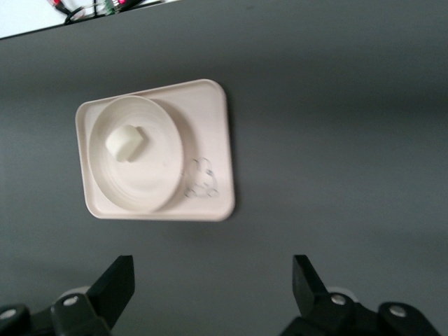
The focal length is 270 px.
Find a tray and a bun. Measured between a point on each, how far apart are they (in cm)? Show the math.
Tray: pixel (210, 119), depth ≈ 42.8 cm
Bun: pixel (125, 142), depth ≈ 47.0 cm
Gap in the image plane ≈ 15.3 cm
Depth gap = 47.0 - 42.8 = 4.2 cm
Distance = √(gap in the image plane² + depth gap²) = √(15.3² + 4.2²) = 15.9 cm
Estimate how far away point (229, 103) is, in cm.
41.5
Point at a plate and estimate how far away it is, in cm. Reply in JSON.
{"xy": [157, 178], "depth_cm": 47.4}
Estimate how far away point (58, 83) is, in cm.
54.2
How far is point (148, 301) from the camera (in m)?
0.509
